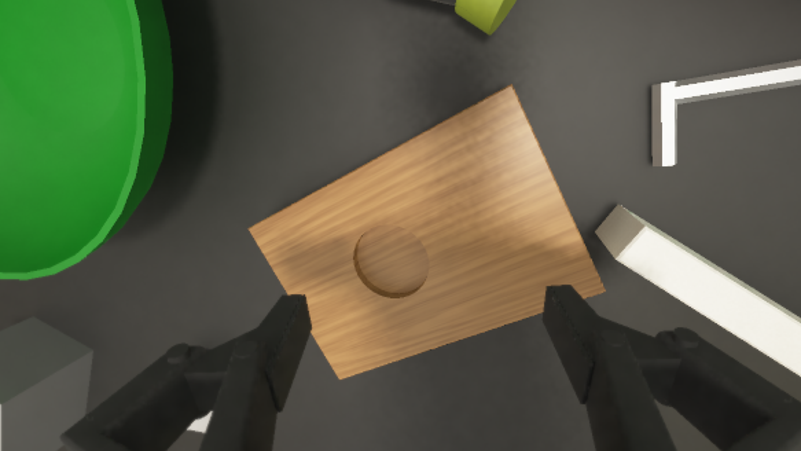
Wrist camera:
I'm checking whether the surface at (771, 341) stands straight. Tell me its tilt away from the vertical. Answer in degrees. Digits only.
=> 90
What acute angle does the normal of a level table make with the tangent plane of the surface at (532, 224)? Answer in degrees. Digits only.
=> 90
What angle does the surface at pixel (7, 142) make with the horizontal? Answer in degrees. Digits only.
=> 28
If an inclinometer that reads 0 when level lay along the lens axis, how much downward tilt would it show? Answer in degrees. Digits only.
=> 68
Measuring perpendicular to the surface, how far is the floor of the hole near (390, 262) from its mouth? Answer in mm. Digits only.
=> 5
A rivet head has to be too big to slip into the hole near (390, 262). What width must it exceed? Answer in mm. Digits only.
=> 32
